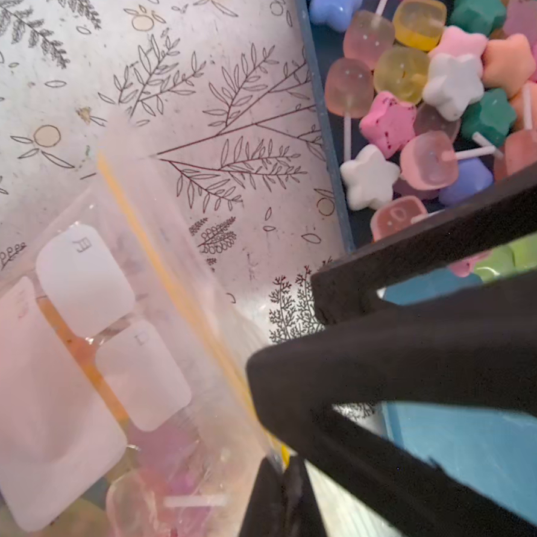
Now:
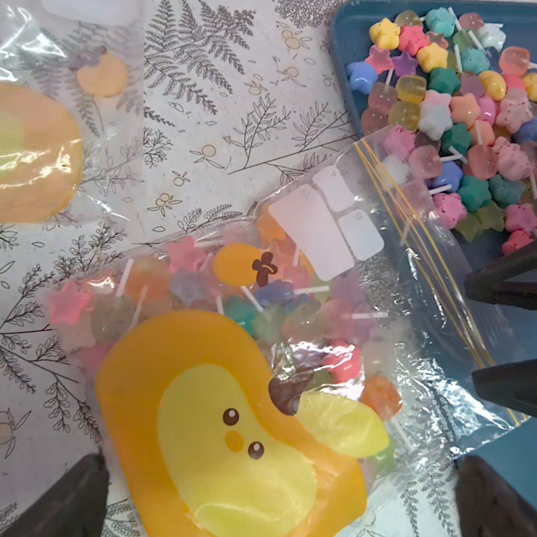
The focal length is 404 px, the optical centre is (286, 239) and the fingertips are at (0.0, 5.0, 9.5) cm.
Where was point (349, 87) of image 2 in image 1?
[309, 19]
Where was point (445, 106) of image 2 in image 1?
[473, 57]
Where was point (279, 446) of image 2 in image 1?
out of view
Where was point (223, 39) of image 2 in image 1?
out of view
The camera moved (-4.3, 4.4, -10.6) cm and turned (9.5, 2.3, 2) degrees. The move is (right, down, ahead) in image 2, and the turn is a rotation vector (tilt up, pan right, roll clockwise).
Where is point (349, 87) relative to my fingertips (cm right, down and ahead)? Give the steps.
In image 1: (309, 19)
Lens distortion: small
Corrected for the turn = (309, 19) rotated by (-9.5, -2.3, -2) degrees = (286, 99)
Parallax in x = 286 - 349 = -63 px
Pixels from centre = 286 - 286 = 0 px
Depth = (focal length · move right - pixels from centre · move ahead) / parallax = (404 · (-4.3) - 0 · (-10.6)) / (-63) = (-1737.2 - 0) / (-63) = -1737.2 / (-63) = 27.6 cm
Right of the camera ≈ 4.3 cm
Down from the camera ≈ -9.8 cm
From the fingertips = (right, down, depth) - fingertips = (4.3, -9.8, 27.6) - (0.0, 5.0, 9.5) = (4.3, -14.8, 18.1) cm
Would the fingertips close on that exact spot? no
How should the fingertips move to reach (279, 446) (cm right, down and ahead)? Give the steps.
In image 1: out of view, so can't triangulate
Estimated depth ≈ 18.3 cm
Right of the camera ≈ -0.3 cm
Down from the camera ≈ 8.8 cm
From the fingertips = (right, down, depth) - fingertips = (-0.3, 8.8, 18.3) - (0.0, 5.0, 9.5) = (-0.3, 3.8, 8.8) cm
Would the fingertips close on that exact spot? no
